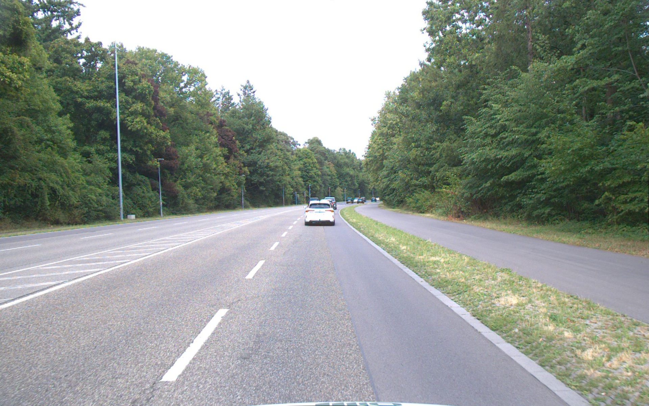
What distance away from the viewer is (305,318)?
6947 millimetres

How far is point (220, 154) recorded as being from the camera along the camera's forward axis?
76340mm

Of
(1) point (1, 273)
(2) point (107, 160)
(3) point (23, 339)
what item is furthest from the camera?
(2) point (107, 160)

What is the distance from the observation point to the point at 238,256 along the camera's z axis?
572 inches

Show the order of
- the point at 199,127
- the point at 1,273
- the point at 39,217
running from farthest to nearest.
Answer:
the point at 199,127, the point at 39,217, the point at 1,273

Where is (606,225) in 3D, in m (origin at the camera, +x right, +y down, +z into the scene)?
(9.44, 0.83, 18.58)

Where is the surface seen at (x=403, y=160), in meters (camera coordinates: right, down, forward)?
(7.01, -3.50, 51.69)

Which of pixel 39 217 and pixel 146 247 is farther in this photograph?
pixel 39 217

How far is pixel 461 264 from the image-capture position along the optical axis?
12.1m

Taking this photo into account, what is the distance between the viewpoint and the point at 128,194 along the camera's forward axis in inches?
1951

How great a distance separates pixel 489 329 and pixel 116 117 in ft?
145

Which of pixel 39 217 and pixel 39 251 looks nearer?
pixel 39 251

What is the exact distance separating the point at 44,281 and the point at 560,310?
8971 millimetres

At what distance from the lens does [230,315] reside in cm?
717

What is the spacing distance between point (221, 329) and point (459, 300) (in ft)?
12.7

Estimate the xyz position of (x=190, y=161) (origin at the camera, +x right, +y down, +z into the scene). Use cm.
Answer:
(-1618, -418, 6351)

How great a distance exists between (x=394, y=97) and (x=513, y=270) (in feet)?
230

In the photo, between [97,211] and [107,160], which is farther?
[107,160]

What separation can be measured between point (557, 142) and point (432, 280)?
1030 centimetres

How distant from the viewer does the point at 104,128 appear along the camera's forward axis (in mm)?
48689

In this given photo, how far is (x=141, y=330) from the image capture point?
6.45 meters

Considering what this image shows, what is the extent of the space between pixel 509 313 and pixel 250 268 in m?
6.20

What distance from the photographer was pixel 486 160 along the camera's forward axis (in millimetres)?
26988
